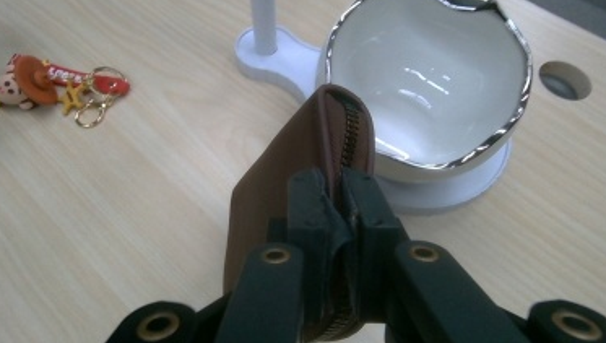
Operator: What distance is the spot at pixel x=525, y=49 from the camera at (millimeters)?
Robot: 214
Operator: Guess how far the spot at pixel x=161, y=311 is from the lens. Answer in millimeters.
Robot: 60
Operator: From this vantage point, how far off is the spot at pixel x=535, y=212 (millimeters)?
Robot: 279
Operator: How much distance separates the camera from the spot at pixel x=402, y=184 (millimeters)?
Robot: 261
